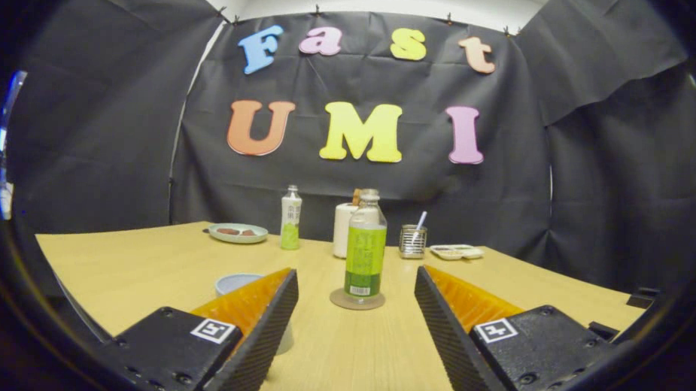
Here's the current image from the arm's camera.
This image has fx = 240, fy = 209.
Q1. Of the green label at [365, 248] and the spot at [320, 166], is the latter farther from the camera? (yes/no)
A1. Yes.

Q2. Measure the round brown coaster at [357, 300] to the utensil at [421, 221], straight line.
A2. 45.3 centimeters.

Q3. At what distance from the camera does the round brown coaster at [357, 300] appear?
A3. 37.7 centimeters.

